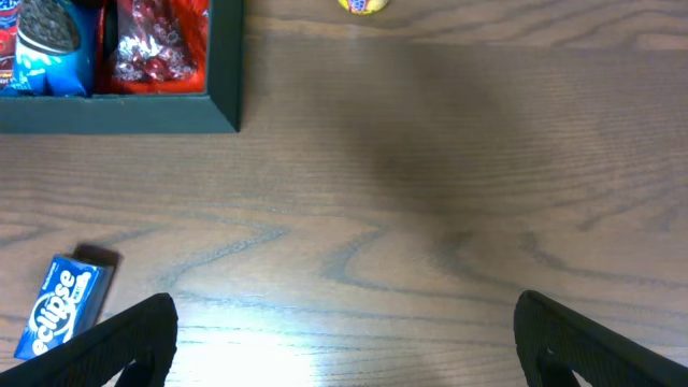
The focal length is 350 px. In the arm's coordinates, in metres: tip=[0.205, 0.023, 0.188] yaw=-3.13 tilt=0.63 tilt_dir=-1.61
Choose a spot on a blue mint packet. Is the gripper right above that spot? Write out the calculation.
Blue mint packet: pixel (68, 304)
Going straight down, the gripper lands at: (332, 282)
Error right in the picture ≈ -0.197 m
Error up in the picture ≈ -0.016 m
Picture right, in the arm's axes = (cos(yaw), sin(yaw)) = (cos(-3.13), sin(-3.13)) = (-1.000, -0.012)
Picture up, in the arm's axes = (-sin(yaw), cos(yaw)) = (0.012, -1.000)
Move = error right × picture right + error up × picture up = -0.197 × (-1.000, -0.012) + (-0.016) × (0.012, -1.000) = (0.197, 0.018) m
Target = tip + move = (0.205, 0.023) + (0.197, 0.018) = (0.402, 0.041) m
Length of the move = √(0.197² + 0.018²) = 0.198 m
Lined up (within 0.02 m)? 0.198 ≥ 0.02, so no
